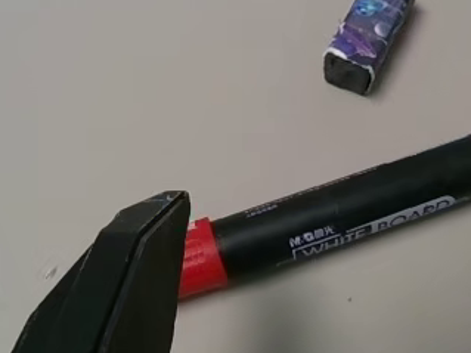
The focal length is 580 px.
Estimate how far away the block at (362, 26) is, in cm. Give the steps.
Real span: about 1.8 cm
Edge pixels: (345, 17), (394, 42)
Apparent span = sqrt((394 - 345)^2 + (42 - 17)^2) = 55 px
Depth = focal length * real span / apparent span = 580 * 1.8 / 55 = 19.0 cm
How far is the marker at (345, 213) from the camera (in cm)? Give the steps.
Real span: about 1.8 cm
Edge pixels: (335, 181), (355, 243)
Apparent span = sqrt((355 - 335)^2 + (243 - 181)^2) = 65 px
Depth = focal length * real span / apparent span = 580 * 1.8 / 65 = 16.1 cm
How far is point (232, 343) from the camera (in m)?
0.160
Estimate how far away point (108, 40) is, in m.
0.193
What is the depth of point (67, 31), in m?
0.192
